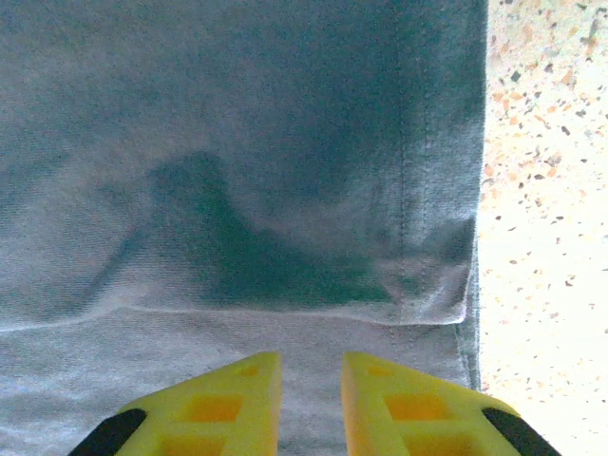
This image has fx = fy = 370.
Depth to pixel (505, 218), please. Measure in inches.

4.6 inches

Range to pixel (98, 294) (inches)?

4.8 inches

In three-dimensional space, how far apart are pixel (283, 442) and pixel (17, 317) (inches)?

4.4 inches

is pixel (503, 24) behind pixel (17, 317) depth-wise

no

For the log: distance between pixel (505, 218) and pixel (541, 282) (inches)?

1.1 inches

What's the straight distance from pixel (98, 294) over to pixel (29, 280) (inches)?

0.9 inches

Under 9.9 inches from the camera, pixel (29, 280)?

yes

